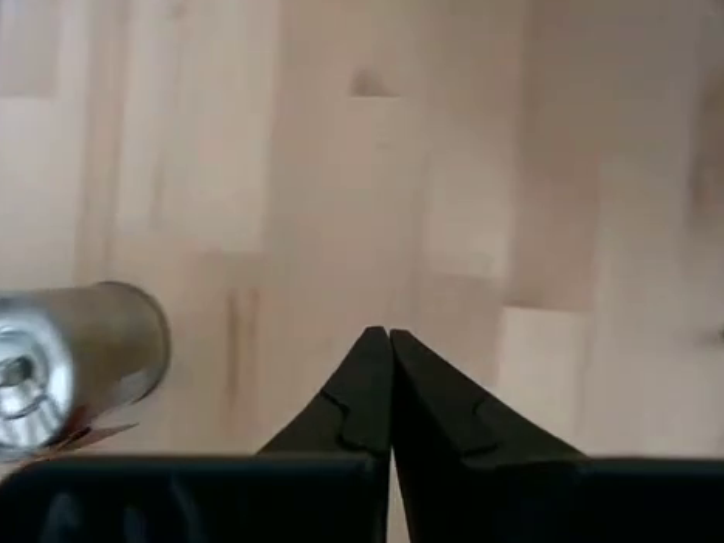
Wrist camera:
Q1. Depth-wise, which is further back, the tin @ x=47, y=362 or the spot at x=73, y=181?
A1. spot at x=73, y=181

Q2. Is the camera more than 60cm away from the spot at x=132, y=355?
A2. no

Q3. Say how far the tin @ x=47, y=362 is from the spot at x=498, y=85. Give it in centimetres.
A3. 26.8

